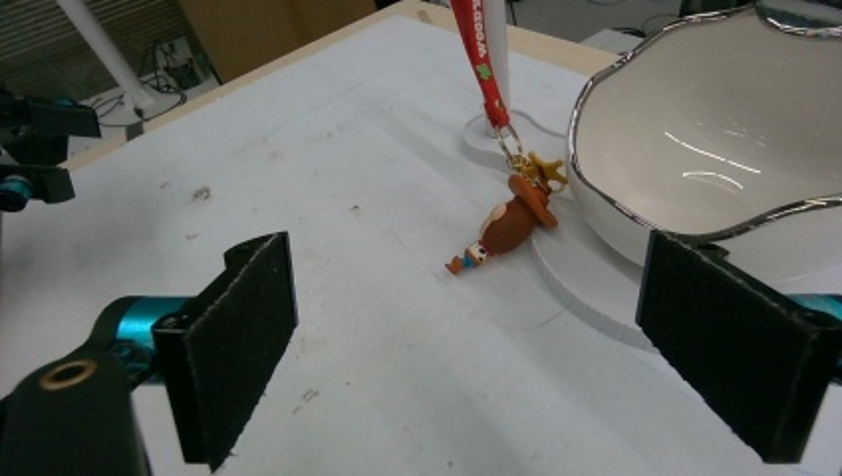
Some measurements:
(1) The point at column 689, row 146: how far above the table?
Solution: 4.4 cm
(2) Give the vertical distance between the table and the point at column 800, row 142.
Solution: 5.7 cm
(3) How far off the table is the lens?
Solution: 21.1 cm
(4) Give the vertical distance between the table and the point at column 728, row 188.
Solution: 3.1 cm
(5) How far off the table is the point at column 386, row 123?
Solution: 0.0 cm
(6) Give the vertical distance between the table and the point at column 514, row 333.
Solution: 0.0 cm
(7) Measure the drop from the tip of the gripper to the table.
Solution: 12.4 cm
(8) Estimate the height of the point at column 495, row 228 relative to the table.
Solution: 3.0 cm
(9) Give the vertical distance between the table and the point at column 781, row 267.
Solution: 5.4 cm
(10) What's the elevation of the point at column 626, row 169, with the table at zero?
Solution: 3.9 cm
